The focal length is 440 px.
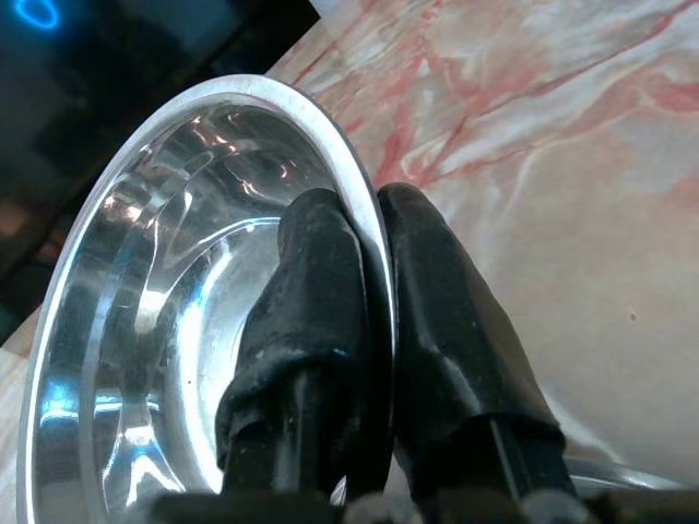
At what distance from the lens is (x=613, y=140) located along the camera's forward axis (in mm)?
212

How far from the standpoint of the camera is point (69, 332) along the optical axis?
163mm

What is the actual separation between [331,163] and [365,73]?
16.10 inches

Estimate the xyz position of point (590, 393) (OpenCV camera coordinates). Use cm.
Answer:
(8.7, 4.9, 15.2)

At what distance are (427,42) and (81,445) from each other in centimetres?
40.5

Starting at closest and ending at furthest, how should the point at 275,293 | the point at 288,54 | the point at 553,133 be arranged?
the point at 275,293 < the point at 553,133 < the point at 288,54

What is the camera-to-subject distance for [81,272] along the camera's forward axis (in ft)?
0.543

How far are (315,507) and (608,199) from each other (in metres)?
0.197

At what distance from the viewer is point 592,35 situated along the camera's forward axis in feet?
0.883

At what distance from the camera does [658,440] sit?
0.435 feet

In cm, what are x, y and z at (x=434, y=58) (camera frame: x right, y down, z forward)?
(7.9, -17.0, 37.9)

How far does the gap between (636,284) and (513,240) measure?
0.191ft

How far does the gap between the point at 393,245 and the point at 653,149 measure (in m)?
0.188

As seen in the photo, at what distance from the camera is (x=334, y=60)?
54.1 cm

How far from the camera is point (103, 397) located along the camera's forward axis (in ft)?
0.527

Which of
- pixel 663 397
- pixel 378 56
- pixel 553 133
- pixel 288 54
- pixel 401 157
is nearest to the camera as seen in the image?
pixel 663 397

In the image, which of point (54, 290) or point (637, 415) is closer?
point (637, 415)

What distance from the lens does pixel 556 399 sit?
157 mm

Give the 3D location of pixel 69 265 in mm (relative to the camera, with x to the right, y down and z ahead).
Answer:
(-102, 5, 163)

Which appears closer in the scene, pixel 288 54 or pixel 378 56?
pixel 378 56

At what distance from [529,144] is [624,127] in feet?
0.152

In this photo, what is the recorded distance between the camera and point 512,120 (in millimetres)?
266

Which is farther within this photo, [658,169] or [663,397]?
[658,169]
